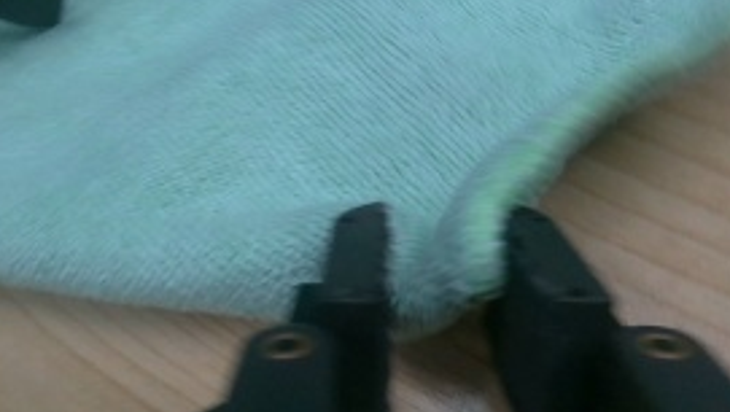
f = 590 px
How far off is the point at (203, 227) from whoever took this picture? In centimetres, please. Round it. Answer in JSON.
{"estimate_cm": 12}

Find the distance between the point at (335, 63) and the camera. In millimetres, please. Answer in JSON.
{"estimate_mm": 148}

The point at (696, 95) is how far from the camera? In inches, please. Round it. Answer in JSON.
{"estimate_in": 5}

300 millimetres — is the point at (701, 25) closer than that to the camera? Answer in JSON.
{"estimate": true}

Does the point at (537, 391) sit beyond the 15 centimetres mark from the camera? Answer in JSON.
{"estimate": false}

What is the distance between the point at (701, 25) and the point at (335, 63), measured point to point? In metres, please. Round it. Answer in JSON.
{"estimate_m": 0.09}

